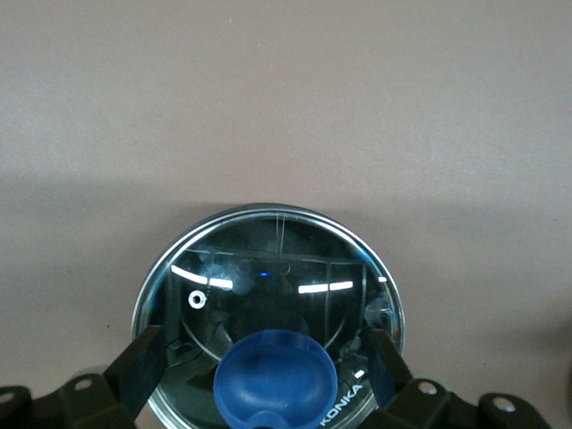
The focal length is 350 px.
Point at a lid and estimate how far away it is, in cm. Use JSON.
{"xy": [259, 267], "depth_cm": 22.4}
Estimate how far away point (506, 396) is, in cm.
9.8
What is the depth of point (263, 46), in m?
0.276
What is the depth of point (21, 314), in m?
0.287
